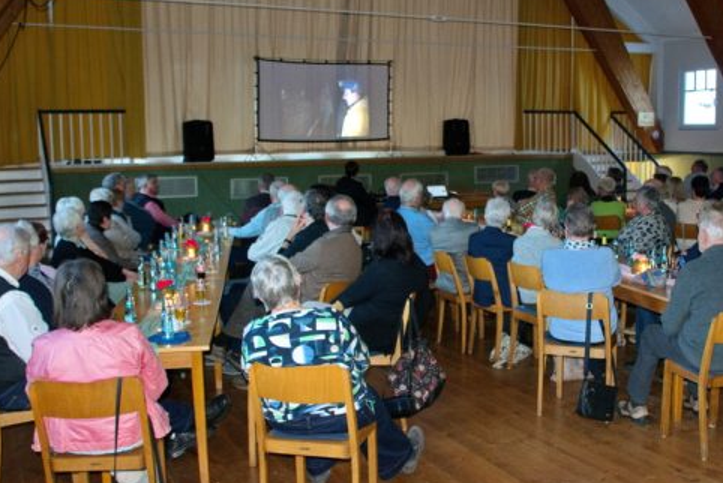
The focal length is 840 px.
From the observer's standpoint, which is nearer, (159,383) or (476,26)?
(159,383)

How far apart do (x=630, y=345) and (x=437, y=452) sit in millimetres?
2654

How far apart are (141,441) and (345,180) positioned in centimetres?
691

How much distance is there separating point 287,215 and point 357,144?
8.22 metres

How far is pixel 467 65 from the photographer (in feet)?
50.2

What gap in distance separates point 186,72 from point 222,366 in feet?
27.4

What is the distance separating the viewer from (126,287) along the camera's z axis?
19.1ft

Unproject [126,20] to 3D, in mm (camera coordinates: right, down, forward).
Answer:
(-3539, -3350, 12974)

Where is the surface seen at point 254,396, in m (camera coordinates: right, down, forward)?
(-0.45, 0.65, 3.61)

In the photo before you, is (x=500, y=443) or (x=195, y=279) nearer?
(x=500, y=443)

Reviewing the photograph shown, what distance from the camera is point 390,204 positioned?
366 inches

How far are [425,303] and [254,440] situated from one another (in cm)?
124

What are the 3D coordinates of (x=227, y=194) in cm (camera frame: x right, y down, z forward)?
(-202, -72, 1296)

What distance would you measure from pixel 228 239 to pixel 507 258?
2678 millimetres

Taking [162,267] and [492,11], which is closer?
[162,267]

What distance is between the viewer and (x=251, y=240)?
923 centimetres

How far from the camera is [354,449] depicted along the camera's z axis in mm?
3552

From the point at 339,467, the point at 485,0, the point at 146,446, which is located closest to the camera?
the point at 146,446

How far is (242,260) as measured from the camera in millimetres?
8382

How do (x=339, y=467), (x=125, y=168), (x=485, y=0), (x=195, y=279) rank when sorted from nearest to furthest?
(x=339, y=467), (x=195, y=279), (x=125, y=168), (x=485, y=0)

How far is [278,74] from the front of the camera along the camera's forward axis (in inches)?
549

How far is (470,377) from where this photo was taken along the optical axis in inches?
235

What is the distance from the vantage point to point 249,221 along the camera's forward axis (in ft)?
27.2
